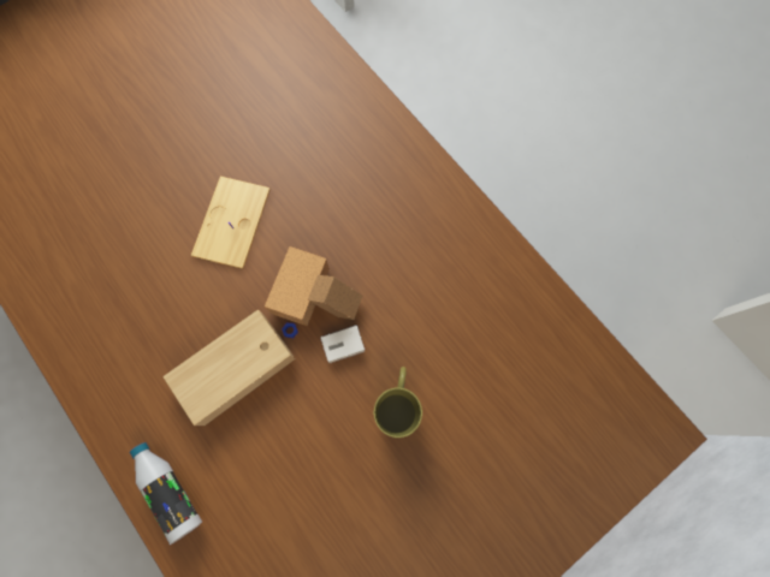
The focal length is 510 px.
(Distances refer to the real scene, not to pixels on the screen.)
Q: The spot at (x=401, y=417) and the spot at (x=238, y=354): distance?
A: 12 in
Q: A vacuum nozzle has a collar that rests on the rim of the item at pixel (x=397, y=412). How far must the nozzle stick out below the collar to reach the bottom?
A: 4 in
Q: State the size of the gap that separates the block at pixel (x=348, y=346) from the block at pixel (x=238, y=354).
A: 2 in
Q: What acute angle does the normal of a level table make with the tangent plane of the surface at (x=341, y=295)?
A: 38 deg
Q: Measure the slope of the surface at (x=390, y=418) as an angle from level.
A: 0 deg
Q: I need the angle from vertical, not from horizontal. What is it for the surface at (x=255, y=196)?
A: 90 deg
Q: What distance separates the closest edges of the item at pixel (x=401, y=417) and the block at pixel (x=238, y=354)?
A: 7 in
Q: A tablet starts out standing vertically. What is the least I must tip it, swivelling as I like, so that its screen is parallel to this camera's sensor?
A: 75 deg
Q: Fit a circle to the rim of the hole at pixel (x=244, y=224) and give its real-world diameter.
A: 1 in
